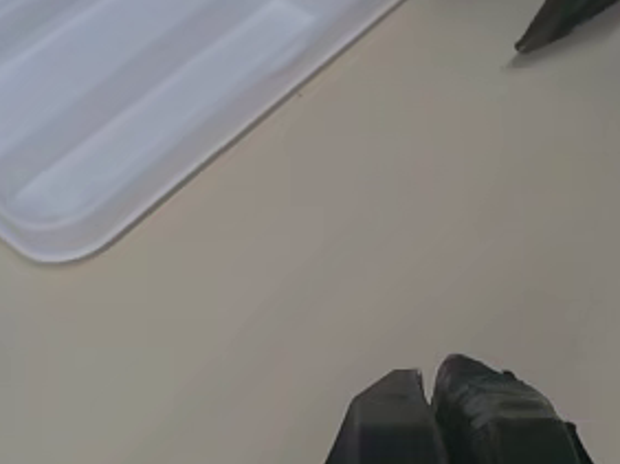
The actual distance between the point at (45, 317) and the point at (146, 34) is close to 11.6 centimeters.
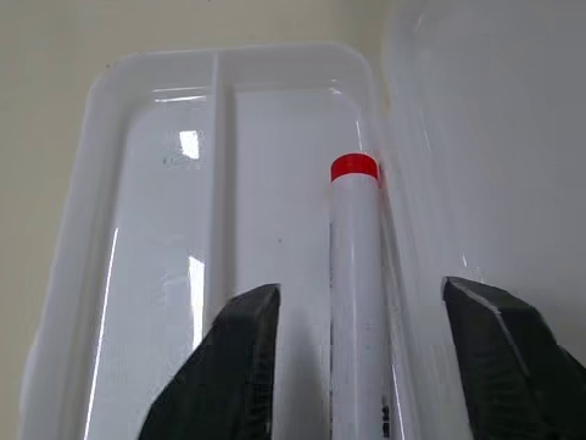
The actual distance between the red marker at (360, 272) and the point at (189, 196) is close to 5.9 centimeters.
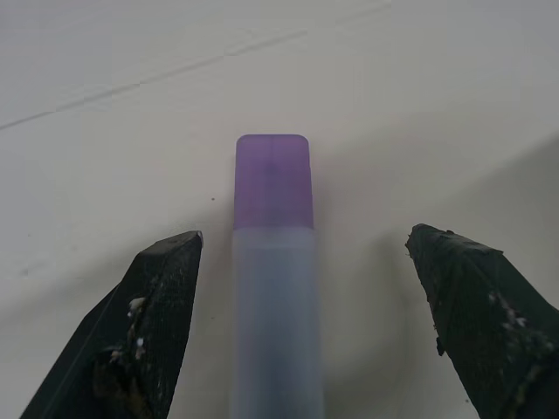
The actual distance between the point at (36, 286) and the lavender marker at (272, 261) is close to 8.0 centimeters.
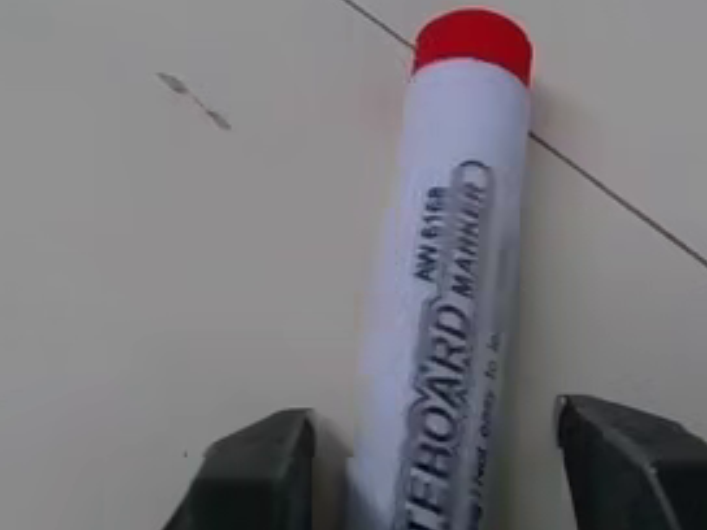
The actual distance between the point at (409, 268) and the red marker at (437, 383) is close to 1.2 centimeters.
